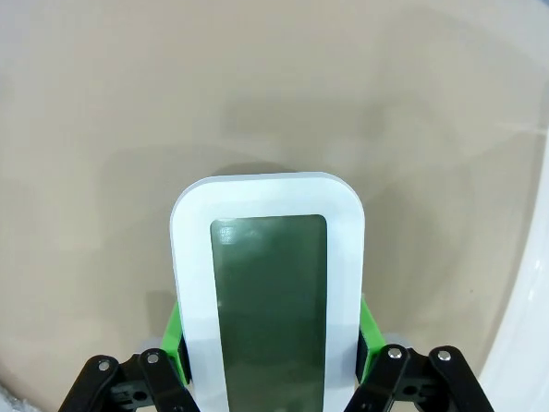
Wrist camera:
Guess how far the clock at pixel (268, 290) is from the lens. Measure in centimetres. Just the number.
11.3

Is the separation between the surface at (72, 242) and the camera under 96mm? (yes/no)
no

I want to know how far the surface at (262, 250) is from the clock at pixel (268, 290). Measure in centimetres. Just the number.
1.4

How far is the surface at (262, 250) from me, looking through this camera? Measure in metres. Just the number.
0.111

